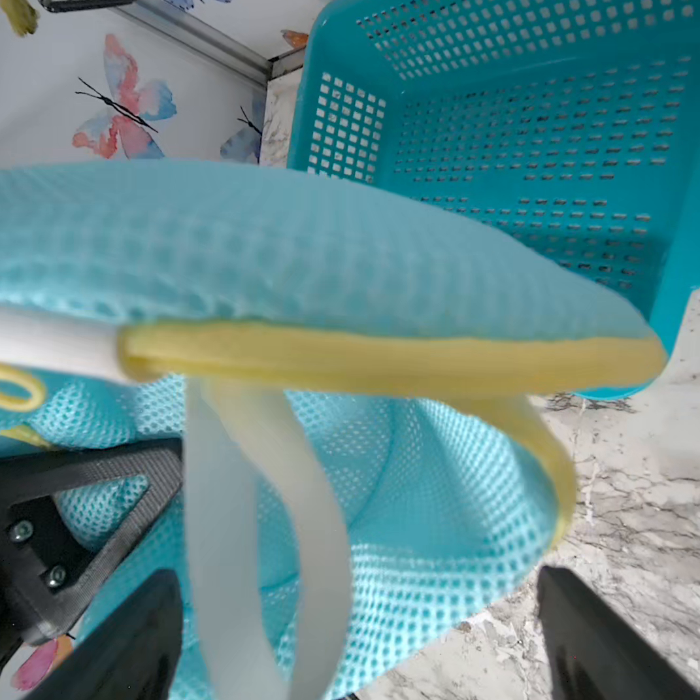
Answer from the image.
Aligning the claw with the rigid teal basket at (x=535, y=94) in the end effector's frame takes 15 cm to the right and 10 cm up.
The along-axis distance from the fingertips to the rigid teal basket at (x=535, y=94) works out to 36 cm.
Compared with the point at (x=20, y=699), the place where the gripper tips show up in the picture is higher.
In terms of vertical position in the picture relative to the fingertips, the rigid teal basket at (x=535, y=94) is further up.
